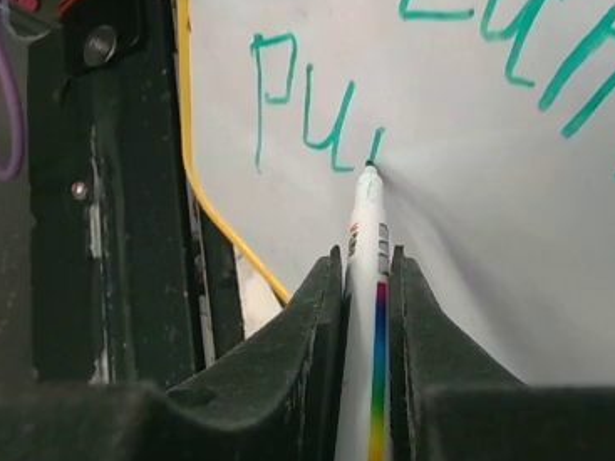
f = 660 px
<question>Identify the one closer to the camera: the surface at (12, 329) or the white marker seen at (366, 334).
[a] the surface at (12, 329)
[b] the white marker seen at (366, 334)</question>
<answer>[b] the white marker seen at (366, 334)</answer>
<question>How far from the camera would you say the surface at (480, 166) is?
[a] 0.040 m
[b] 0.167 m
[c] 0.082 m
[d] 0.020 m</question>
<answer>[b] 0.167 m</answer>
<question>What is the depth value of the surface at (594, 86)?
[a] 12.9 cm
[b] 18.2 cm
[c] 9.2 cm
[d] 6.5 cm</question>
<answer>[a] 12.9 cm</answer>
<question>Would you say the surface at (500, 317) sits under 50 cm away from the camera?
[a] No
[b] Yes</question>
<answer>[b] Yes</answer>
